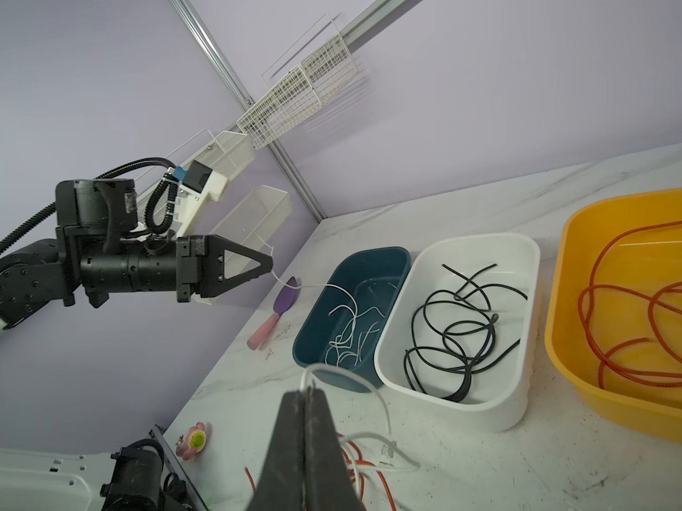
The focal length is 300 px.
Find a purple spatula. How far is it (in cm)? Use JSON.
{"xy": [286, 297], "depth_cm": 76.8}
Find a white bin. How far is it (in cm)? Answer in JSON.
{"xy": [492, 407], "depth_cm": 27.5}
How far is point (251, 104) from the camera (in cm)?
91.1
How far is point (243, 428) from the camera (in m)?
0.534
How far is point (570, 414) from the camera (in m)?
0.291
